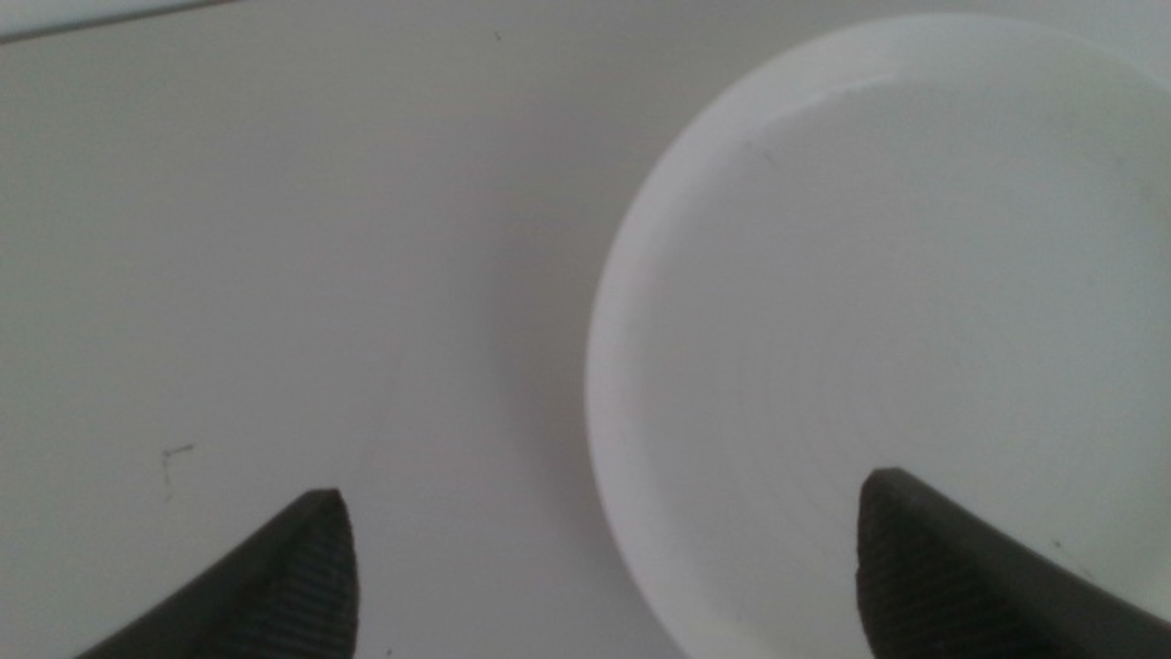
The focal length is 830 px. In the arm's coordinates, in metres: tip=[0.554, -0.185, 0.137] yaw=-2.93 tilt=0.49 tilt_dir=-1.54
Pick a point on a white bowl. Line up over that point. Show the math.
White bowl: at (879, 330)
Where the gripper would land: (567, 491)
Error right in the picture ≈ 0.086 m
Error up in the picture ≈ 0.041 m
Picture right, in the arm's axes = (cos(yaw), sin(yaw)) = (cos(-2.93), sin(-2.93)) = (-0.978, -0.210)
Picture up, in the arm's axes = (-sin(yaw), cos(yaw)) = (0.210, -0.978)
Move = error right × picture right + error up × picture up = 0.086 × (-0.978, -0.210) + 0.041 × (0.210, -0.978) = (-0.075, -0.058) m
Target = tip + move = (0.554, -0.185) + (-0.075, -0.058) = (0.479, -0.243) m
Length of the move = √((-0.075)² + (-0.058)²) = 0.095 m
Lined up to begin with (within 0.02 m)? 0.095 ≥ 0.02, so no
